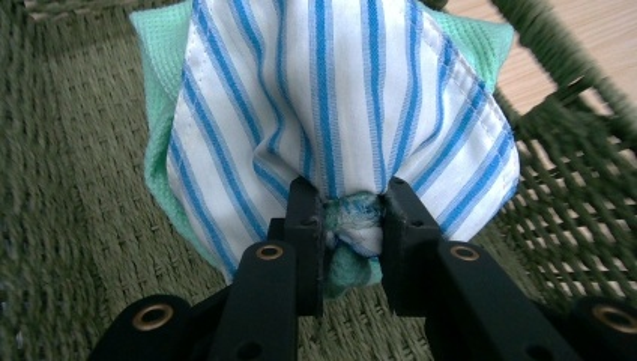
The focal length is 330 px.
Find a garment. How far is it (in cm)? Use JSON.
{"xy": [253, 50], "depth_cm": 9.4}
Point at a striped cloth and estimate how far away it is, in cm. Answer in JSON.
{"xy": [335, 95], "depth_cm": 8.4}
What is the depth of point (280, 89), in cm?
8.8
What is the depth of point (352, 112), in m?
0.09
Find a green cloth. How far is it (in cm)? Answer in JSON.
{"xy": [481, 38], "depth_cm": 10.7}
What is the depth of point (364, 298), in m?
0.21
